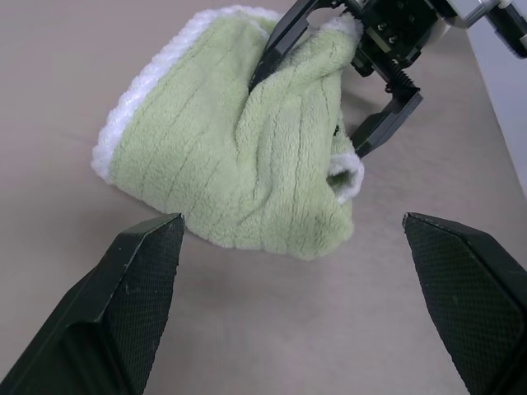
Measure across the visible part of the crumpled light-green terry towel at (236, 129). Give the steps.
True size ≈ 11.9 cm
Endpoints: (107, 120), (348, 138)
Apparent size = √((348 - 107)² + (138 - 120)²) = 242 px
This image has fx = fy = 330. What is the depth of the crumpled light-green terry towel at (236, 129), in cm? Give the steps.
Distance from the camera = focal length · true size / apparent size = 330 · 11.9 / 242 = 16.2 cm
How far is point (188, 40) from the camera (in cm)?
17.5
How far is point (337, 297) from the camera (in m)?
0.143
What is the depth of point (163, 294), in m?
0.085
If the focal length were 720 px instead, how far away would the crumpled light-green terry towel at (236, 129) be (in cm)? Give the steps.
Distance from the camera = focal length · true size / apparent size = 720 · 11.9 / 242 = 35.4 cm
